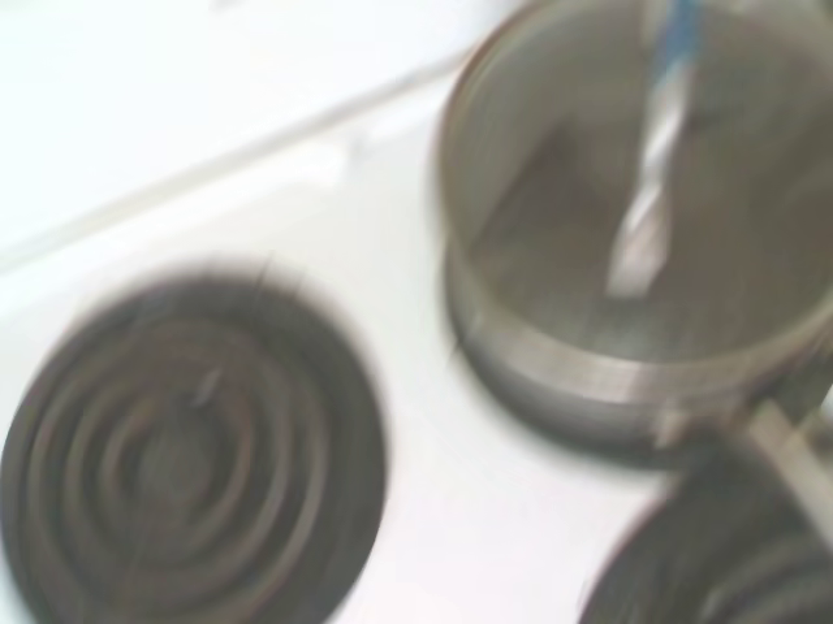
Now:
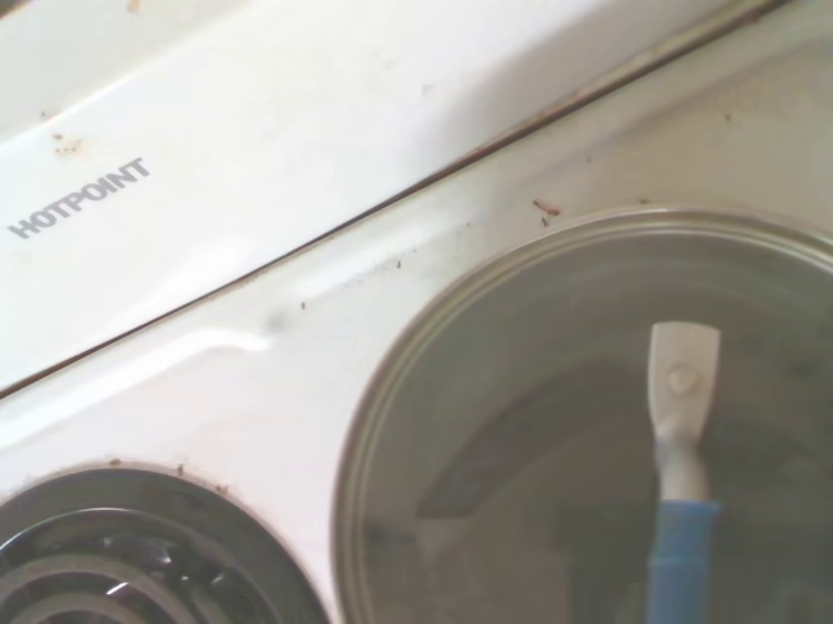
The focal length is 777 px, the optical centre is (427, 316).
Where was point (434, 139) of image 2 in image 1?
[477, 20]
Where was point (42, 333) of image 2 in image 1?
[179, 144]
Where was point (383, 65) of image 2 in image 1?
out of view
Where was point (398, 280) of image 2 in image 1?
hidden
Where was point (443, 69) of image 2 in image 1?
out of view
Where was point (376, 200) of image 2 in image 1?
[431, 72]
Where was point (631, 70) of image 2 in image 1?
out of view
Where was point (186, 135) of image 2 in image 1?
out of view
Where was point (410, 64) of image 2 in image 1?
out of view
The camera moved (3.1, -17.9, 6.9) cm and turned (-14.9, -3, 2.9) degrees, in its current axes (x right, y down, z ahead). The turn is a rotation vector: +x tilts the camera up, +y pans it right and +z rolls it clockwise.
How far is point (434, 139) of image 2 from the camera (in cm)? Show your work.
Same point in image 1: (477, 20)
Lens distortion: small
With the camera's turn undone = (477, 20) rotated by (14.9, 3, -2.9) degrees = (506, -249)
Shift in y = -249 - 139 = -388 px
Pixels from centre = -249 - 316 = -565 px
Depth = (focal length · move down - pixels from centre · move ahead) / shift = (777 · (-17.9) - (-565) · 6.9) / (-388) = (-13908.3 - (-3898.5)) / (-388) = -10009.8 / (-388) = 25.8 cm
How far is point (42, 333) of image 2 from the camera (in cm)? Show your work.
Same point in image 1: (179, 144)
Lens distortion: small
With the camera's turn undone = (179, 144) rotated by (14.9, 3, -2.9) degrees = (188, -68)
Shift in y = -68 - 333 = -401 px
Pixels from centre = -68 - 316 = -384 px
Depth = (focal length · move down - pixels from centre · move ahead) / shift = (777 · (-17.9) - (-384) · 6.9) / (-401) = (-13908.3 - (-2649.6)) / (-401) = -11258.7 / (-401) = 28.1 cm
